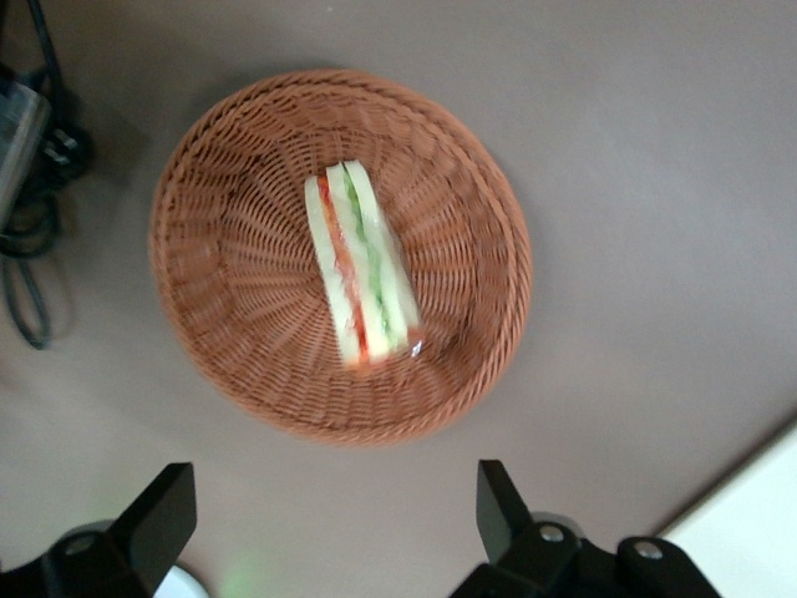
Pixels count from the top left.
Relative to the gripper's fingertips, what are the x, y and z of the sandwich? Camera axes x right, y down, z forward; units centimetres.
[-1.3, -7.0, 13.1]
